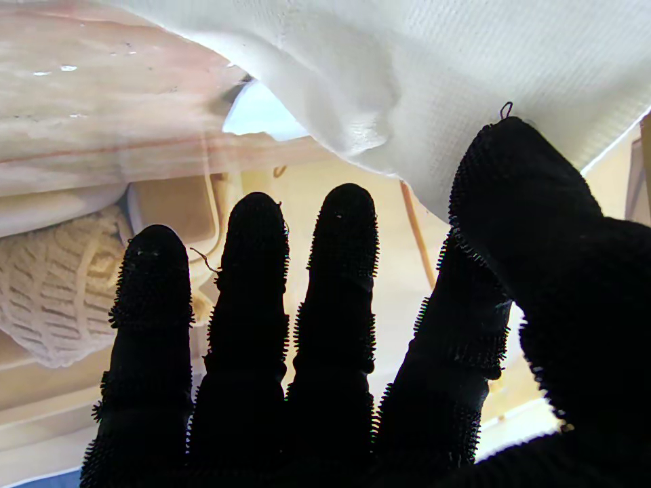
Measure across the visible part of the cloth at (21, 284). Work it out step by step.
Real size ≈ 15.1 cm
Opposite edges: (10, 236), (41, 363)
Apparent size = √((41 - 10)² + (363 - 236)²) = 131 px
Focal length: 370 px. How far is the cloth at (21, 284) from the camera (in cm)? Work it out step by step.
Depth = focal length × real size / apparent size = 370 × 15.1 / 131 = 42.6 cm
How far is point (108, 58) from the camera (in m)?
0.12
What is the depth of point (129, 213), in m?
0.46
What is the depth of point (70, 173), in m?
0.31
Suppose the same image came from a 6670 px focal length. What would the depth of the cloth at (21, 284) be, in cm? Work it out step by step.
Depth = focal length × real size / apparent size = 6670 × 15.1 / 131 = 768.8 cm
